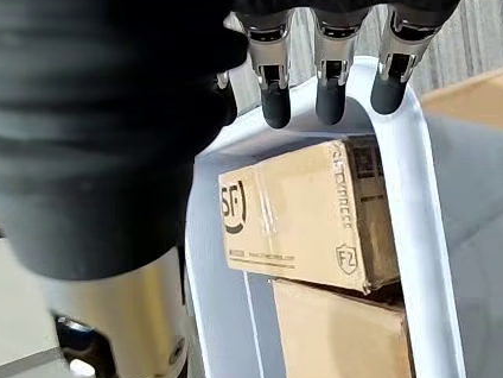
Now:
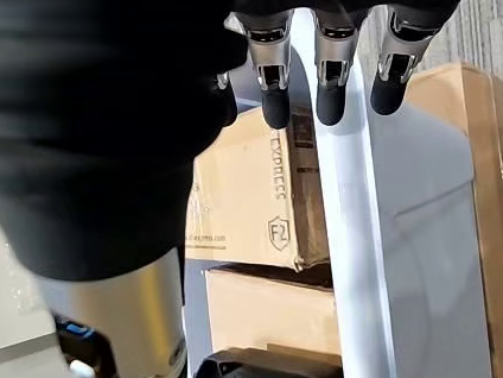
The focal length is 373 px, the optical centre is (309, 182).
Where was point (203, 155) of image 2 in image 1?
[271, 182]
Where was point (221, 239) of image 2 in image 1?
[290, 259]
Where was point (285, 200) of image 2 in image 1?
[351, 229]
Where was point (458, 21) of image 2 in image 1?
out of view
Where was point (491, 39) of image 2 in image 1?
out of view
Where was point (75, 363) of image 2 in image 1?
on the gripper
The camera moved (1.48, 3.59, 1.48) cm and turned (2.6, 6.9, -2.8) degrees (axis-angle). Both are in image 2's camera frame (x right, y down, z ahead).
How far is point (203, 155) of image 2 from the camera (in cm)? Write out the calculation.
Match in image 1: (271, 182)
Lens distortion: small
Corrected for the turn = (271, 182) rotated by (-2.6, -6.9, 2.8) degrees = (224, 196)
Disparity in y = 196 - 155 = 41 px
Pixels from centre = 196 - 182 = 14 px
Depth = (focal length · move down - pixels from centre · move ahead) / disparity = (373 · 3.59 - 14 · 1.48) / 41 = (1339.07 - 20.72) / 41 = 1318.35 / 41 = 32.2 cm
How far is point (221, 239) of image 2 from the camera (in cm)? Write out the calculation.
Match in image 1: (290, 259)
Lens distortion: small
Corrected for the turn = (290, 259) rotated by (-2.6, -6.9, 2.8) degrees = (240, 276)
Disparity in y = 276 - 239 = 37 px
Pixels from centre = 276 - 182 = 94 px
Depth = (focal length · move down - pixels from centre · move ahead) / disparity = (373 · 3.59 - 94 · 1.48) / 37 = (1339.07 - 139.12) / 37 = 1199.95 / 37 = 32.4 cm
